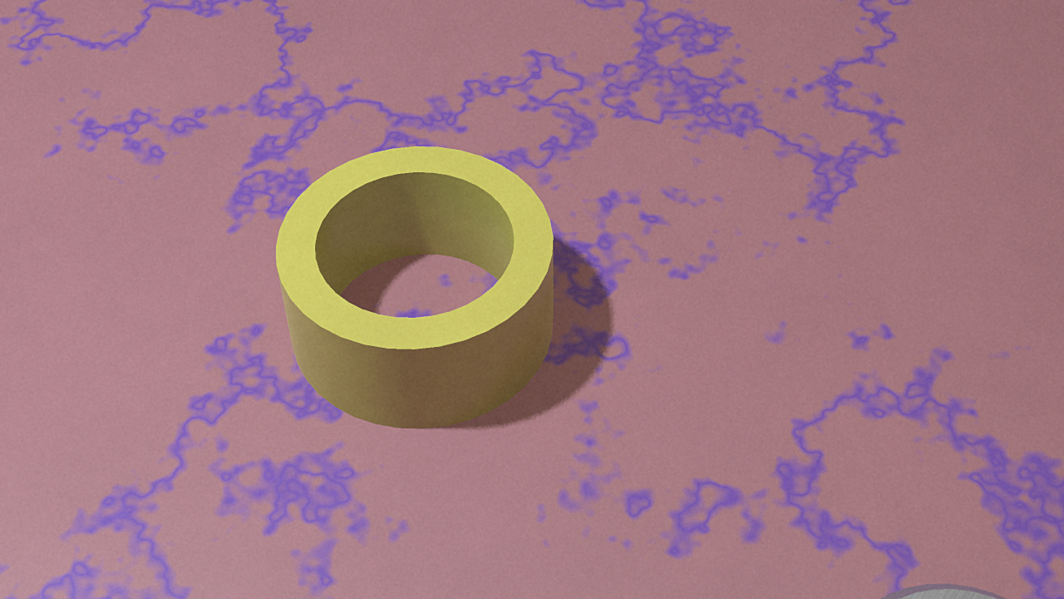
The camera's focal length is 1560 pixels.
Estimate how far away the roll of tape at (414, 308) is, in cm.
63.6
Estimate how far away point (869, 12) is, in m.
0.759
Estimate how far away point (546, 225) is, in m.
0.600
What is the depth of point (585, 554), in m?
0.560
